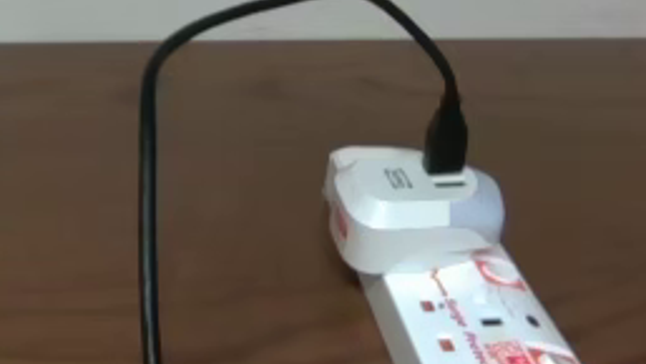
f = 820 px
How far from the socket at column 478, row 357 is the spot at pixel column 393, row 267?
Best guess: 5.4 cm.
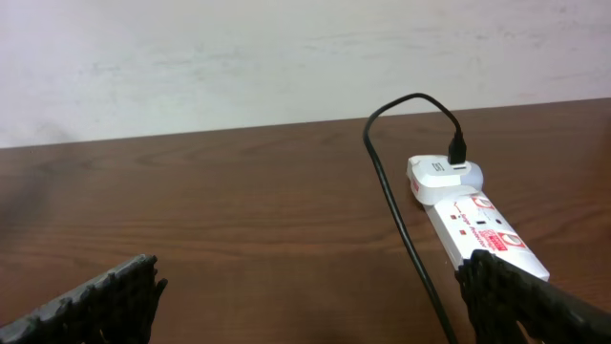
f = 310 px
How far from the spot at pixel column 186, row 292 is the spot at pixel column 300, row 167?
Best guess: 23.8 cm.
